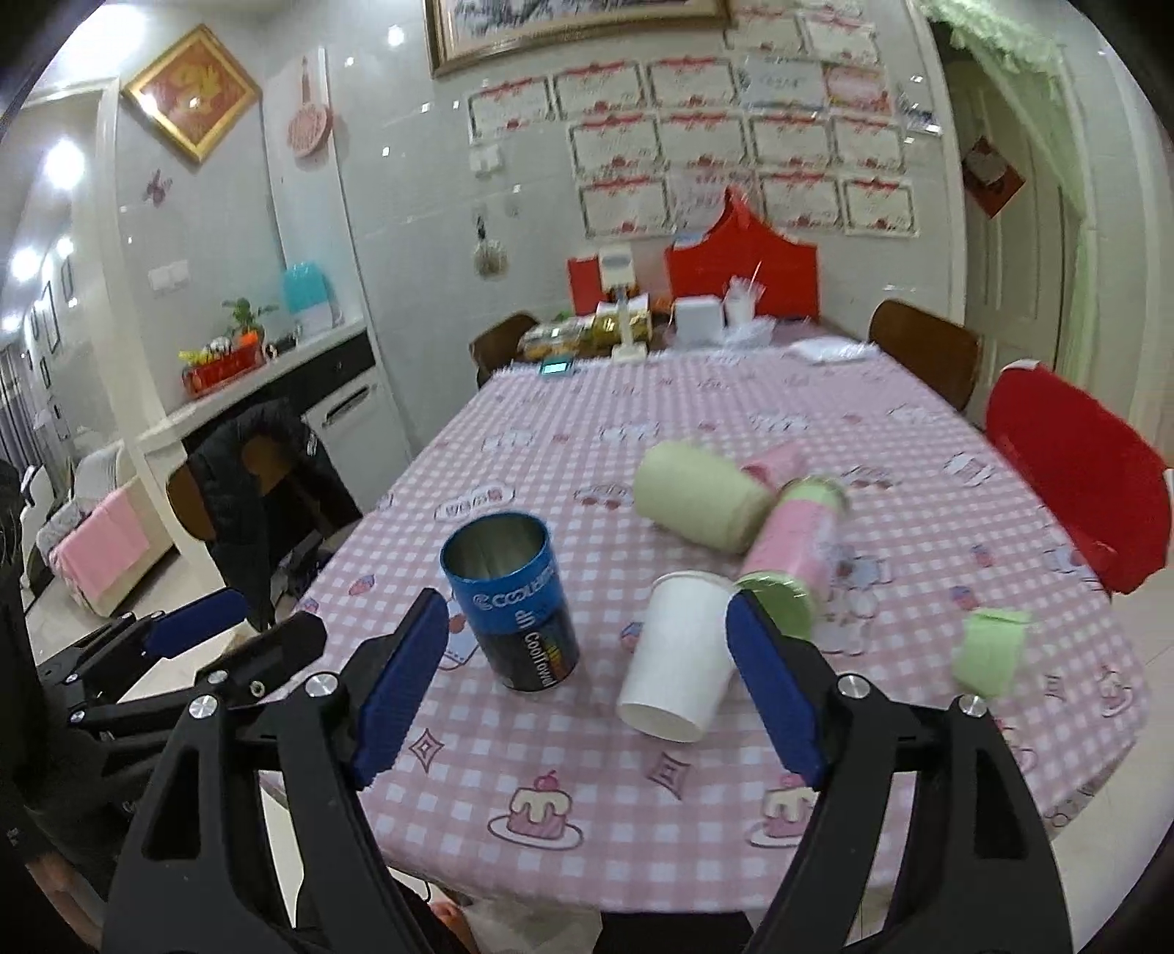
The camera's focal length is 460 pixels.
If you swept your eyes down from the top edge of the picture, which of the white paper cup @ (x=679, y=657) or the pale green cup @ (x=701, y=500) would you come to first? The pale green cup
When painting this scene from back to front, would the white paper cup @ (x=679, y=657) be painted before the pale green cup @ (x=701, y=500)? No
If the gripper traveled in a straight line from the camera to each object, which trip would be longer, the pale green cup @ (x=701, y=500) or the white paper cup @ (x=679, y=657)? The pale green cup
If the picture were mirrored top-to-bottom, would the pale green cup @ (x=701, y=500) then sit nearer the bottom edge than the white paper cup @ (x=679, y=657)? Yes
